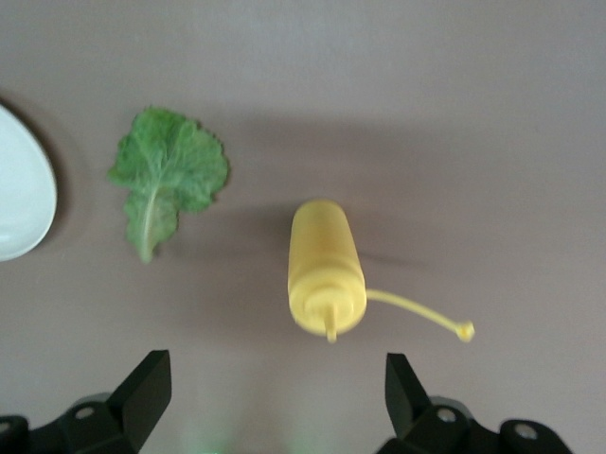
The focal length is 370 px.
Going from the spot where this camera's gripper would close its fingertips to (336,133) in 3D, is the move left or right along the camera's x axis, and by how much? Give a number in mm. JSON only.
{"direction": "right", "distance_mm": 45}

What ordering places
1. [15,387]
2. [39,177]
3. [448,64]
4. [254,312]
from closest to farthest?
[448,64], [39,177], [254,312], [15,387]

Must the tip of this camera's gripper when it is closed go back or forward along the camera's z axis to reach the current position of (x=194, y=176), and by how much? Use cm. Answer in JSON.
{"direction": "forward", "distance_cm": 23.8}

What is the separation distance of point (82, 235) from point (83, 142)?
11.5 cm

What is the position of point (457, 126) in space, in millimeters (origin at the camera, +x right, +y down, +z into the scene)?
(166, -111, 396)

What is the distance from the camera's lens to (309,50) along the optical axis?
14.44 inches

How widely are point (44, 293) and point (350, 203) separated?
41.6cm

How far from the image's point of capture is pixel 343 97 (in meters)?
0.384

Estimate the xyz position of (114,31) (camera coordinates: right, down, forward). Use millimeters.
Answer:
(-190, -195, 359)

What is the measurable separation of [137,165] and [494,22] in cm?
39.6

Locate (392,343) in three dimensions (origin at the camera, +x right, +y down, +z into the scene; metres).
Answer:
(0.122, 0.162, 0.513)

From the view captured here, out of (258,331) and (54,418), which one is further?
(54,418)

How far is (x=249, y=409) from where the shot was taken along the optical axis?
1.835 ft

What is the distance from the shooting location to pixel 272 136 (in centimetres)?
40.1

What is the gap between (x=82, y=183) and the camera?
421mm

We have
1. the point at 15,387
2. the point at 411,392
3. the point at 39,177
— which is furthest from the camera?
the point at 15,387

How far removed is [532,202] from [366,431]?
1.382 ft

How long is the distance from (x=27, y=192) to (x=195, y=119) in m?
0.214

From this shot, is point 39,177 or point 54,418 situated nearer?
point 39,177

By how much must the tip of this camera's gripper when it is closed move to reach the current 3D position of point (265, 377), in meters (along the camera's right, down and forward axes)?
(-0.047, 0.159, 0.371)

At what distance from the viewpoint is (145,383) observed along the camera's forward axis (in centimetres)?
12.5

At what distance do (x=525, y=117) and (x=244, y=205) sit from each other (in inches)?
12.80

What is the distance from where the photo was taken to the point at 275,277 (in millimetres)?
470

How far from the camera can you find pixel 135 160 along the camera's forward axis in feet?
1.310

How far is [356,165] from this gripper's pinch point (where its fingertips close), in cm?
29.0

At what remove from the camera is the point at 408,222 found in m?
0.441

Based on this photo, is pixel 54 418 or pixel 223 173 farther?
pixel 54 418
